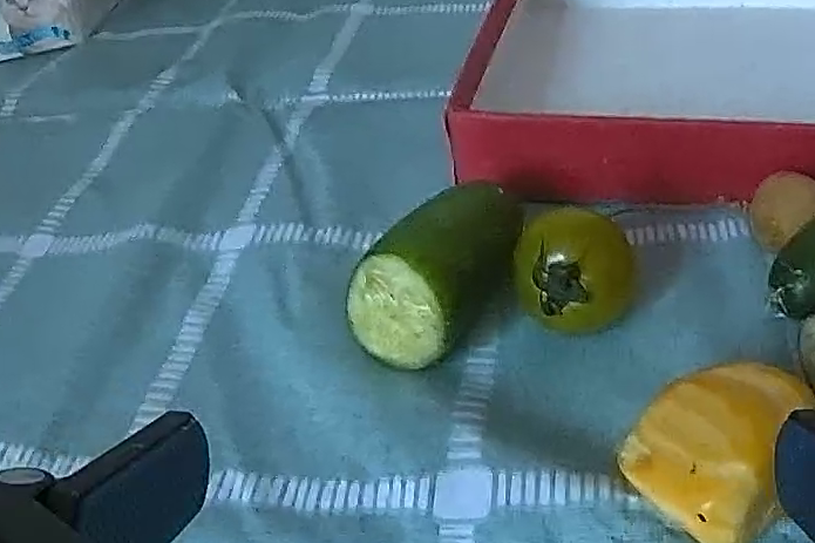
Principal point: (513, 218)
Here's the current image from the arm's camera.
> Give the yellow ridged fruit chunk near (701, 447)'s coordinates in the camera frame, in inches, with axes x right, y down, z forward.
(1.7, 2.0, 7.1)
